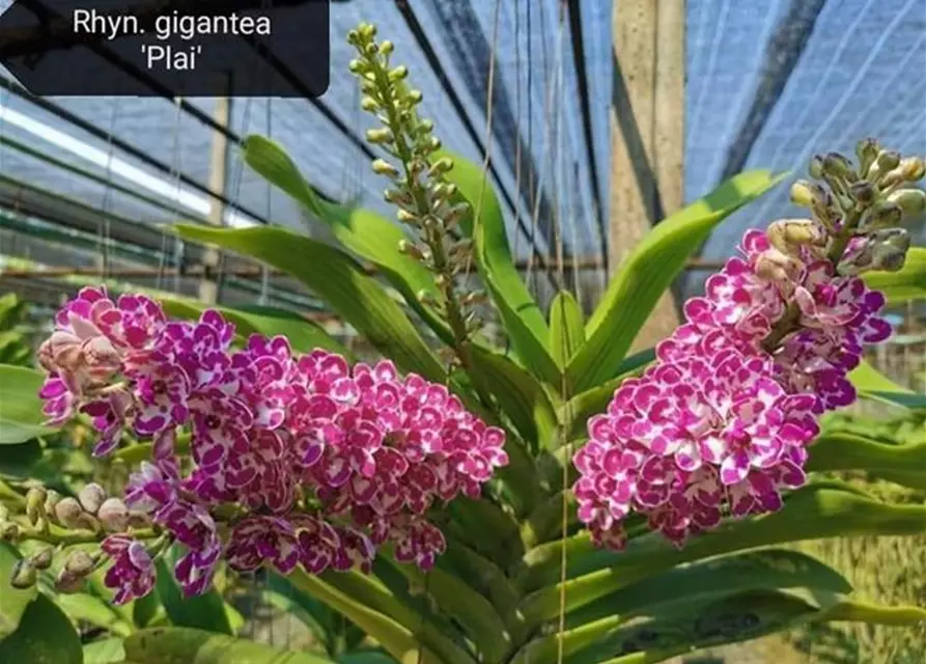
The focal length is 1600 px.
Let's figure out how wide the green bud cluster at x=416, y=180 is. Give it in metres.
I'd put it at 0.044 metres.
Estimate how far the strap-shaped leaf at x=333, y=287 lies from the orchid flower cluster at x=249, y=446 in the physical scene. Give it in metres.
My estimate is 0.188 metres.
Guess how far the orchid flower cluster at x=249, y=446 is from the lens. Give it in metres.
Close to 0.972 metres.
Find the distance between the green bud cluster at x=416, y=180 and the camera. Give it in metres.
1.009 metres, roughly.
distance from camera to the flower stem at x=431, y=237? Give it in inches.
Close to 40.2 inches.
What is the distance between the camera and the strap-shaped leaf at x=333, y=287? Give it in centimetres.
112.7 centimetres or so.
